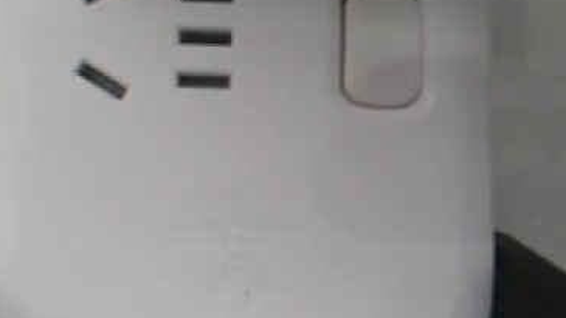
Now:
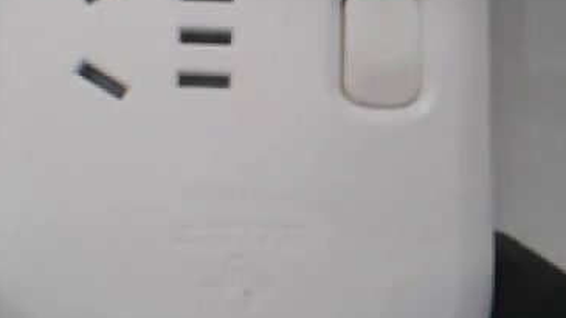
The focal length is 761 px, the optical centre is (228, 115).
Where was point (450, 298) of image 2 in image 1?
[451, 300]
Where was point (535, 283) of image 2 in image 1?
on the gripper
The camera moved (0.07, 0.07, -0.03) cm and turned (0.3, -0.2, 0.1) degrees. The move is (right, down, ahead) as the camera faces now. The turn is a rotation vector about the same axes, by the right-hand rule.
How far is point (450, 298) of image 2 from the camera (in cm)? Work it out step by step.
Match in image 1: (451, 300)
Lens distortion: small
Corrected for the turn = (451, 300) rotated by (-0.3, 0.2, -0.1) degrees = (455, 304)
Parallax in y = 304 - 298 = 6 px, too small to triangulate
Estimated depth: about 10.2 cm
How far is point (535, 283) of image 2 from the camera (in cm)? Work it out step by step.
Match in image 1: it moves with the camera, so can't triangulate
Estimated depth: about 9.8 cm
